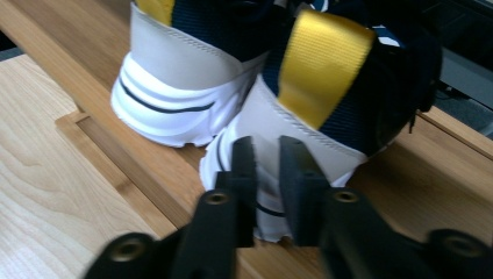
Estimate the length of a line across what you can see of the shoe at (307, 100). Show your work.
Physical size ~ 7.1 cm
Endpoints: (266, 63), (370, 157)
Size in pixels = sqrt((370 - 266)**2 + (157 - 63)**2) = 140 px
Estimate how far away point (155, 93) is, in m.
0.141
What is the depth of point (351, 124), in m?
0.119
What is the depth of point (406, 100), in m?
0.119
